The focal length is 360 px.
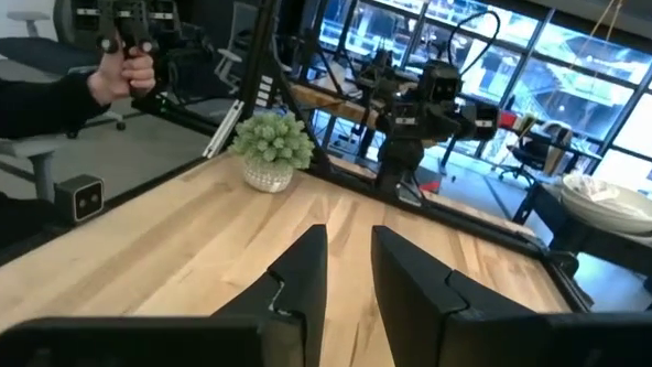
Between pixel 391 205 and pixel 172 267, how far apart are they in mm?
502

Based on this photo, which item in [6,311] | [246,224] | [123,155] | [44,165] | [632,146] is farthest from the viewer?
[632,146]

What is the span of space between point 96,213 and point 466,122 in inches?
22.44

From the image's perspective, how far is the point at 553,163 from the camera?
3.98 m

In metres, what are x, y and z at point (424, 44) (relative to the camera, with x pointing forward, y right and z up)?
(4.262, 1.173, 1.652)

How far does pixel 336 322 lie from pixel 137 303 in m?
0.22

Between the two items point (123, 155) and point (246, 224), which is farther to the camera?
point (123, 155)

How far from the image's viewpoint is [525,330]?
44 mm

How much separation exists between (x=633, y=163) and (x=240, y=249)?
17.512ft

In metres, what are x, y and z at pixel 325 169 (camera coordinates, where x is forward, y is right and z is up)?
(0.823, -0.002, 0.033)

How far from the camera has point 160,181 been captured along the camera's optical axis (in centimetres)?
59.2

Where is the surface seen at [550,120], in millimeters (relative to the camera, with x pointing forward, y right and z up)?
(4417, 2771, 776)

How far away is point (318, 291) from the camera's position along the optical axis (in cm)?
7.1

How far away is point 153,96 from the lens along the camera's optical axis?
0.85 meters

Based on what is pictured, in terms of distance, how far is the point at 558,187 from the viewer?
1.40 metres

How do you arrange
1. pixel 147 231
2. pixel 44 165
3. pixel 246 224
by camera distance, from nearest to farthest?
pixel 147 231
pixel 246 224
pixel 44 165

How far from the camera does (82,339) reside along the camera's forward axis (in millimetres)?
33

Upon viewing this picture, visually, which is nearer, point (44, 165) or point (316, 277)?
point (316, 277)

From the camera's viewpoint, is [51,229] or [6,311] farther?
[51,229]

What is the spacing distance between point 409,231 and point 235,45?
10.045ft

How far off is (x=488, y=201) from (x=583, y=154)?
1406 mm

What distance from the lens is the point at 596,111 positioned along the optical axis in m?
4.29

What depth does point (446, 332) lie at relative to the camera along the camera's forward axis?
6.2cm
